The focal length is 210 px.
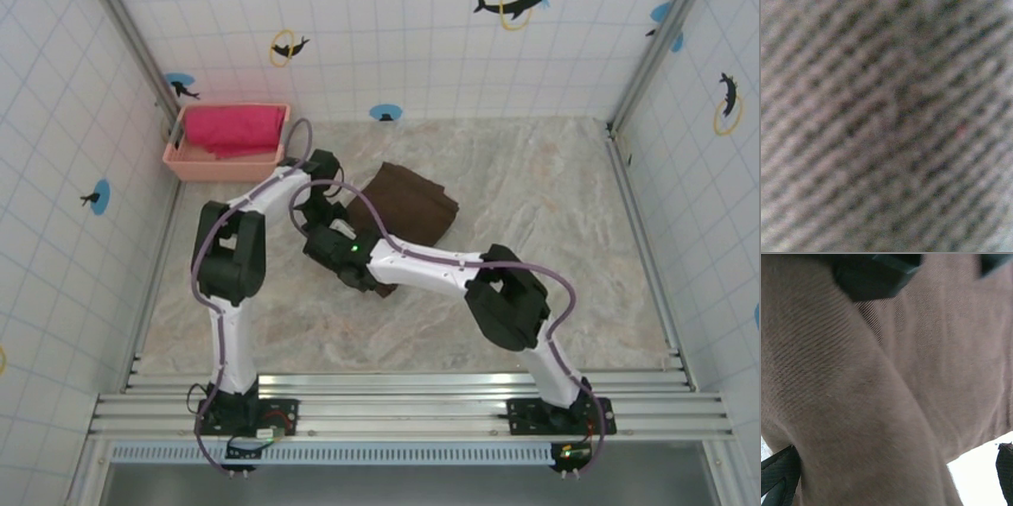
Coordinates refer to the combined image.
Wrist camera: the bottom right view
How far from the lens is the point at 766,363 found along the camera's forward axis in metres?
0.068

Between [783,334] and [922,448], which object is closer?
[783,334]

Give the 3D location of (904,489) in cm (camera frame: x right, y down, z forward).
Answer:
(0.7, 4.4, 8.1)

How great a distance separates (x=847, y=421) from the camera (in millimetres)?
76

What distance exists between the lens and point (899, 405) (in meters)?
0.086

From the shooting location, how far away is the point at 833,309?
0.064 metres

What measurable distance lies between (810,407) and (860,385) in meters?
0.019

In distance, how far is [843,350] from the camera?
0.069 m

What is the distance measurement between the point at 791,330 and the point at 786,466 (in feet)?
0.183

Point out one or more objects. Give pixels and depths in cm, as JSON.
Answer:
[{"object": "pants", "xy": [855, 390], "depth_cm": 7.6}]

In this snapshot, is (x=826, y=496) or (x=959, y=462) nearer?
(x=826, y=496)

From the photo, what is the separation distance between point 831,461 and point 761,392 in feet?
0.116

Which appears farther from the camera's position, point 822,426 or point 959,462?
point 959,462

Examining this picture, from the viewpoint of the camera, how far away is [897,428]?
83mm

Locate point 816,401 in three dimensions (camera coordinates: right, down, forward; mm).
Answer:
(-23, 7, 69)

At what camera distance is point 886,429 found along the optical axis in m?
0.081

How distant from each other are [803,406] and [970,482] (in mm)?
276

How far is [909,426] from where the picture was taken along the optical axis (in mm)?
87
